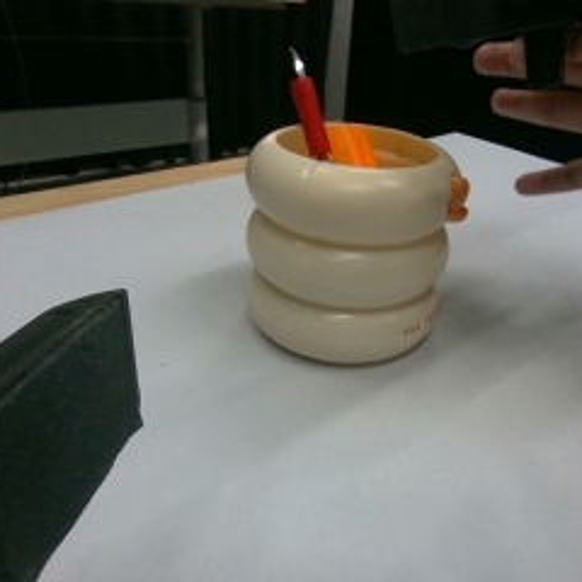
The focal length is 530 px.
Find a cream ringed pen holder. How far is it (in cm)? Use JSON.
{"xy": [345, 224], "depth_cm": 22.2}
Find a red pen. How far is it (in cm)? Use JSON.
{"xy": [304, 88], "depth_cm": 26.5}
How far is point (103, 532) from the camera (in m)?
0.177
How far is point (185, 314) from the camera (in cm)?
29.2
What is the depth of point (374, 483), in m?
0.205
